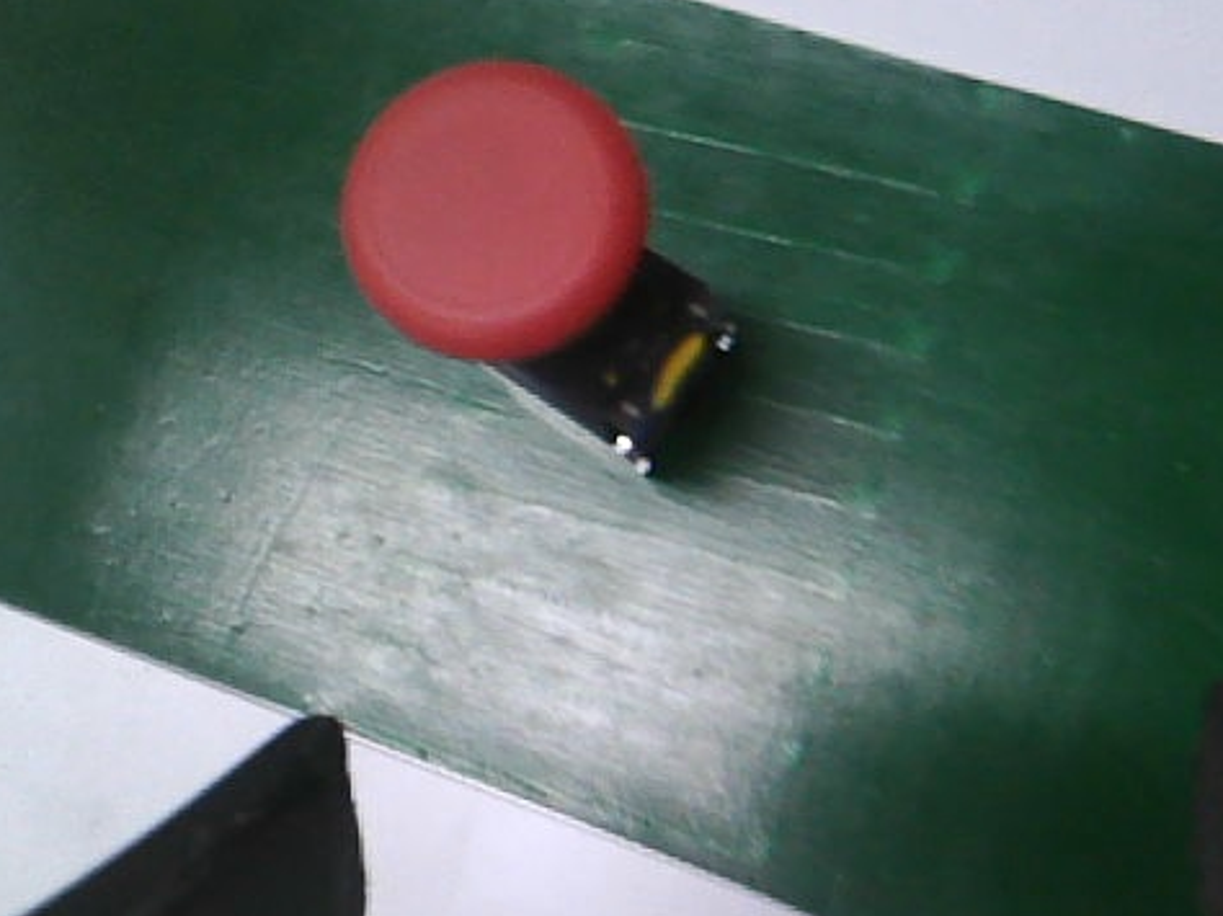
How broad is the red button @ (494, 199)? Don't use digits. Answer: Four centimetres.
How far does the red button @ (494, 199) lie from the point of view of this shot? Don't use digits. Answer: Fourteen centimetres.
